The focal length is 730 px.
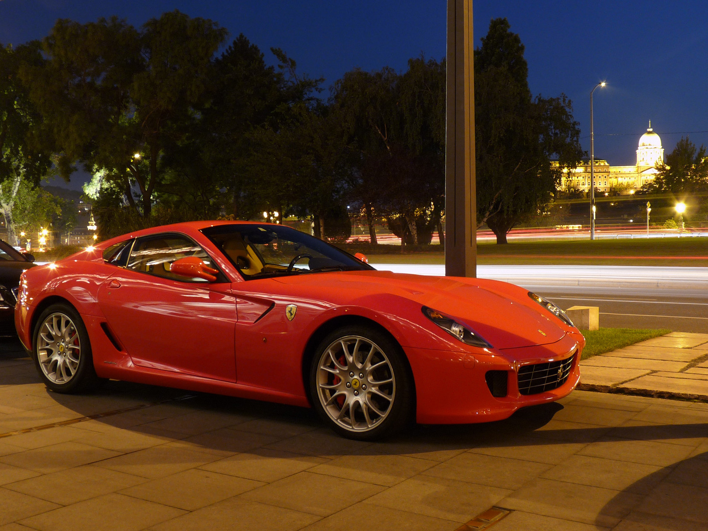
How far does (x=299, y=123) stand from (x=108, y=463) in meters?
40.2

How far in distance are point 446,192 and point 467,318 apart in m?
2.96

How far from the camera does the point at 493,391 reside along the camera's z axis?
4.15 m

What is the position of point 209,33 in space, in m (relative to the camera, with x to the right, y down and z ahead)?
(-8.70, -13.93, 44.03)

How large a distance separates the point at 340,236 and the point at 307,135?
5949 mm

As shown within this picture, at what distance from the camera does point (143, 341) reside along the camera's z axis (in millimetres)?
5289

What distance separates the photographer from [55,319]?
19.1ft

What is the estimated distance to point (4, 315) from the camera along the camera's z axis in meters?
7.86

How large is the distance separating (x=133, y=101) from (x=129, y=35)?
4119 millimetres

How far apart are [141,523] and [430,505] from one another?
49.7 inches

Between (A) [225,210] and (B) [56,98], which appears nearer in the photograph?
(B) [56,98]

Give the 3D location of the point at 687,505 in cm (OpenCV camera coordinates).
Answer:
(148, 107, 326)

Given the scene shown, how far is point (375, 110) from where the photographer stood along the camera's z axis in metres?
39.4

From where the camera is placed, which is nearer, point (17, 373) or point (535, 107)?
point (17, 373)

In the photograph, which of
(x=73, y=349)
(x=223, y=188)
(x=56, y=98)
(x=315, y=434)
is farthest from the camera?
(x=223, y=188)

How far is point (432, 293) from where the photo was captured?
4641 mm

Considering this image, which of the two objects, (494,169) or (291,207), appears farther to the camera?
(291,207)

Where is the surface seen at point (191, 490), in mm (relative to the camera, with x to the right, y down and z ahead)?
(-782, 1085, 3529)

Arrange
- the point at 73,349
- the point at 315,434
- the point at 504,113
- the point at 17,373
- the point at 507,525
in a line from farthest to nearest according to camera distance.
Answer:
the point at 504,113 → the point at 17,373 → the point at 73,349 → the point at 315,434 → the point at 507,525

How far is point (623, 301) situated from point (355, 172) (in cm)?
2985

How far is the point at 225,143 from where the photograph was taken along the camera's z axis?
1889 inches

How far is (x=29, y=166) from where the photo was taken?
50.1 metres

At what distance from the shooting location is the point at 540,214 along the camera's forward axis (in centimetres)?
4344
